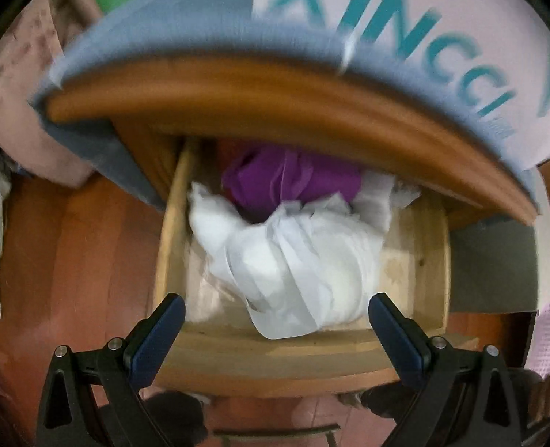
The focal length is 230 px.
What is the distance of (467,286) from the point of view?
32.0cm

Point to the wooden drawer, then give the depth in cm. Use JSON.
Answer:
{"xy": [279, 355], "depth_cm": 18.0}

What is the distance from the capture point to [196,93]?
0.082m

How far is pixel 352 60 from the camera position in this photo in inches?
2.74

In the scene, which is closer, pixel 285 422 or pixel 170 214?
pixel 170 214

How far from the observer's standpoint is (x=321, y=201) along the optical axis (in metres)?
0.204

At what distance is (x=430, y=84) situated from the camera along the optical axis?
7.4cm

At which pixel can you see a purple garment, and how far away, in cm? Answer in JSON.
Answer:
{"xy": [289, 180], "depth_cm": 19.0}

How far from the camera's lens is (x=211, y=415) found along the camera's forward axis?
39.2 cm

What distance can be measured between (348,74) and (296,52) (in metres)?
0.025

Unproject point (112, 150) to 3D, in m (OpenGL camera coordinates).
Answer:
(-0.135, 0.062, -0.144)

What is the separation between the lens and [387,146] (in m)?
0.104

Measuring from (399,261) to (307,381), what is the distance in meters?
0.250

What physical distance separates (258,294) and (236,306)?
2.90 inches

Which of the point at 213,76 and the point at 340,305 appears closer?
the point at 213,76

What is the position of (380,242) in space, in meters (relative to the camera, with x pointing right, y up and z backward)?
(0.123, -0.022, -0.243)

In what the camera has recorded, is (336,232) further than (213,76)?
Yes

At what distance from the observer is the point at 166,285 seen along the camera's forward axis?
0.596ft

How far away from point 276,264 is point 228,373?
97 mm
